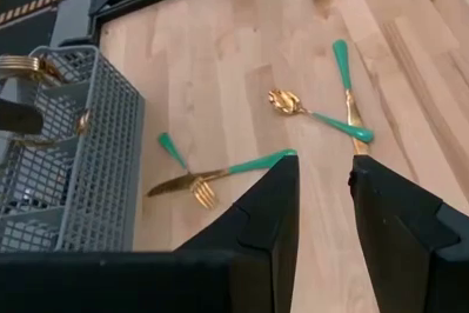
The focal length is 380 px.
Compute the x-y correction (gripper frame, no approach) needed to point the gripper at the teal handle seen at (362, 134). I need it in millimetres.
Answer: right 84, then down 148
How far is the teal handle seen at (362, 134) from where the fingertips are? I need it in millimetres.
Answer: 410
